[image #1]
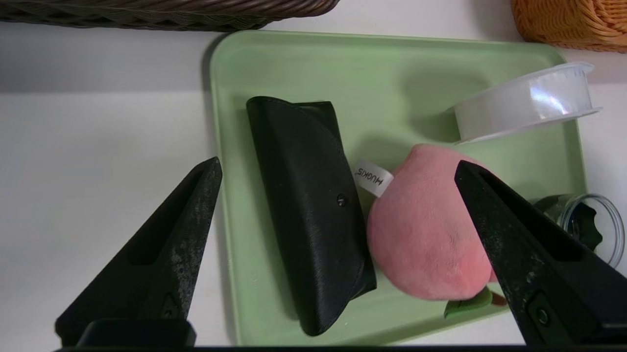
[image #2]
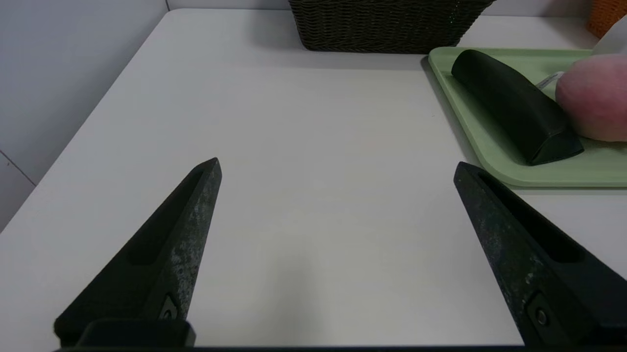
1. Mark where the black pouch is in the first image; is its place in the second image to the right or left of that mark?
Right.
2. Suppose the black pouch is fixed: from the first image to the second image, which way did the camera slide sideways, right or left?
Left.
